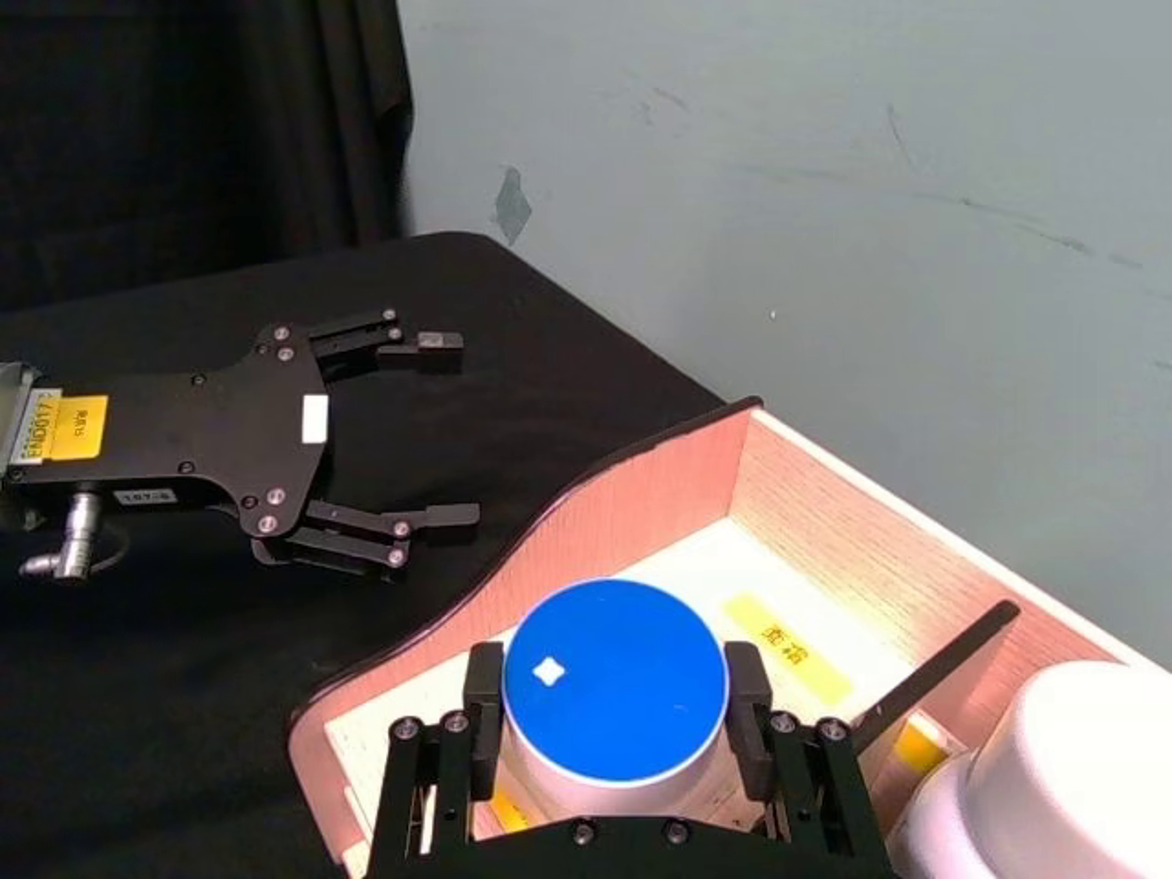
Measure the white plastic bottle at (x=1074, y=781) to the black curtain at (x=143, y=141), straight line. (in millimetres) 882 millimetres.
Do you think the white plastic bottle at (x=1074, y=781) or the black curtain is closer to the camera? The white plastic bottle.
